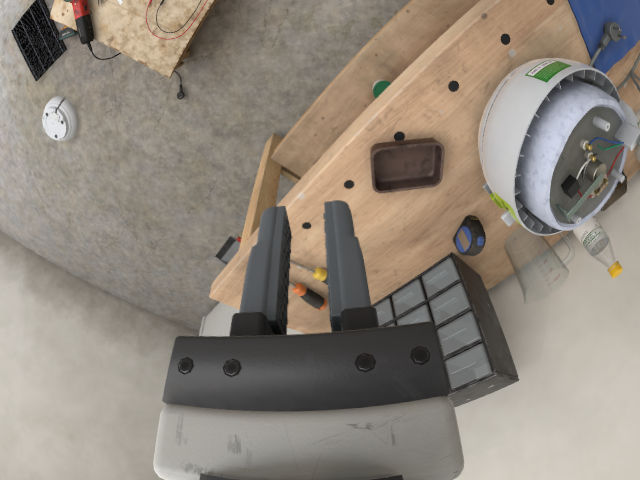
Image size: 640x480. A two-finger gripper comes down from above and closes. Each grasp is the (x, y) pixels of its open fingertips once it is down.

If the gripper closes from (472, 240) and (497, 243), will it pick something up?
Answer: No

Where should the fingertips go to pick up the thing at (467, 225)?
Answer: [[452, 249], [487, 229]]

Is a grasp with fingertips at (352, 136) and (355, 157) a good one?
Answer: No

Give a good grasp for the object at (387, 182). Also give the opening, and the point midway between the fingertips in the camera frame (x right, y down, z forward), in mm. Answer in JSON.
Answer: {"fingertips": [[393, 170], [407, 192]], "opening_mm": 55, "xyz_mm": [139, -100, 489]}

